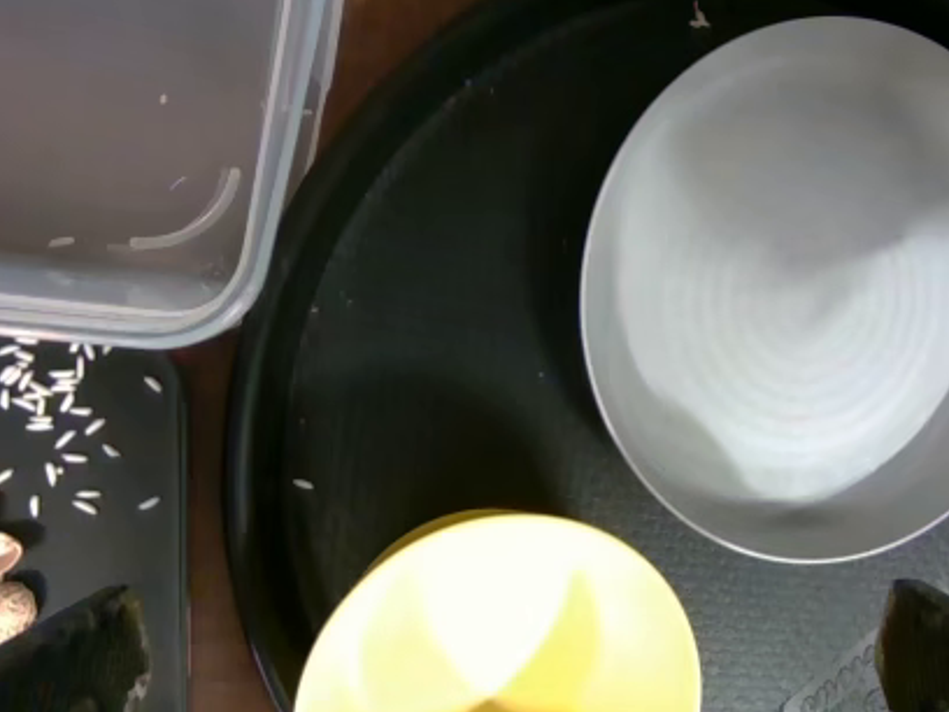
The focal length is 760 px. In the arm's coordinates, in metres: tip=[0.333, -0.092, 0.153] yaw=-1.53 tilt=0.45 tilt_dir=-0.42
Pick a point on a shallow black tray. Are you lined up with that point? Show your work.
Shallow black tray: at (415, 403)
Where the gripper would land: (411, 431)
Offset right in the image ≈ 0.001 m
Offset up in the image ≈ 0.009 m
Image right, in the arm's axes = (cos(yaw), sin(yaw)) = (cos(-1.53), sin(-1.53)) = (0.041, -0.999)
Image up, in the arm's axes = (-sin(yaw), cos(yaw)) = (0.999, 0.041)
Move = offset right × image right + offset up × image up = 0.001 × (0.041, -0.999) + 0.009 × (0.999, 0.041) = (0.009, -0.001) m
Goal = tip + move = (0.333, -0.092) + (0.009, -0.001) = (0.342, -0.093) m
Length of the move = √(0.009² + (-0.001)²) = 0.009 m
Lined up (within 0.02 m)? 0.009 < 0.02, so yes
